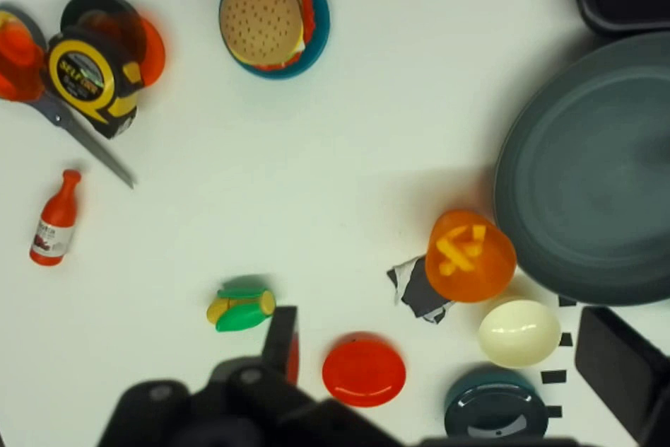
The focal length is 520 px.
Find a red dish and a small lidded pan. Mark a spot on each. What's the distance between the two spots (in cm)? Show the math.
Red dish: pixel (365, 372), depth ≈ 60.7 cm
Small lidded pan: pixel (496, 407), depth ≈ 58.2 cm
Gap across the image ≈ 15.0 cm
Depth gap = 60.7 - 58.2 = 2.5 cm
Total distance = sqrt(gap across the image^2 + depth gap^2) = sqrt(15.0^2 + 2.5^2) = 15.2 cm
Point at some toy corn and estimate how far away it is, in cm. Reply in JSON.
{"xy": [242, 310], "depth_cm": 54.1}
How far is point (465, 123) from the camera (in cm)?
48.3
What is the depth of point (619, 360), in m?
0.134
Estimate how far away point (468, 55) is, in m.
0.464
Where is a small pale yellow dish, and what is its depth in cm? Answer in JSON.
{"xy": [519, 334], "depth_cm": 57.1}
